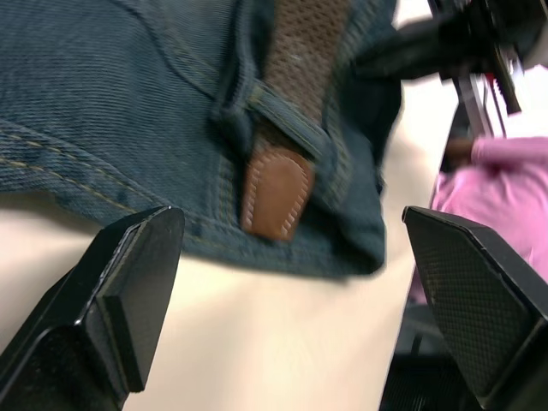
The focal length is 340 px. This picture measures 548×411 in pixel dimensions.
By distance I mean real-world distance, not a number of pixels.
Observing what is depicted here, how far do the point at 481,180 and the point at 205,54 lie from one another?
1.049 m

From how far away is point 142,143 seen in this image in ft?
0.367

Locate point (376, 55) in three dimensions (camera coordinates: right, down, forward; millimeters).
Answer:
(60, -87, 196)

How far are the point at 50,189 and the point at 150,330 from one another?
0.046m

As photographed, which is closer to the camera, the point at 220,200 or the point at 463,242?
the point at 463,242

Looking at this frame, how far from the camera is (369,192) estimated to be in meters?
0.195

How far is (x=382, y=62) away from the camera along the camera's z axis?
0.642 ft

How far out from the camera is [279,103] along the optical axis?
0.479ft

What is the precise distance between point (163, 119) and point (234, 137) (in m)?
0.030

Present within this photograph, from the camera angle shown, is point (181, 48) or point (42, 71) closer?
point (42, 71)

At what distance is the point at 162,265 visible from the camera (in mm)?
83

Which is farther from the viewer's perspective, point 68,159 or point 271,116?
point 271,116

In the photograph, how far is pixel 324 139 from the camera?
0.163 m

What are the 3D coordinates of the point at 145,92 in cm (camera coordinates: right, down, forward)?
(-4.4, -3.8, 11.4)

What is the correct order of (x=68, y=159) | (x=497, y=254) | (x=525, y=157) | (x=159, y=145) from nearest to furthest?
1. (x=497, y=254)
2. (x=68, y=159)
3. (x=159, y=145)
4. (x=525, y=157)

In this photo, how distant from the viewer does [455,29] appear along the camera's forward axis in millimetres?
201

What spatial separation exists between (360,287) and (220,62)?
0.158 metres

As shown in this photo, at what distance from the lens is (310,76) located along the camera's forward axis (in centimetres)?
16.3

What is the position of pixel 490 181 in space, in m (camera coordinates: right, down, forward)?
(0.626, -0.069, 0.968)

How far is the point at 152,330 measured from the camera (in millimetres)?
75

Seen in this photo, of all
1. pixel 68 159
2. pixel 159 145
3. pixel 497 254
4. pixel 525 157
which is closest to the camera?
pixel 497 254

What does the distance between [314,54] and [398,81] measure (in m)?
0.075

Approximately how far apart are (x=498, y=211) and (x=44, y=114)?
105.2 cm
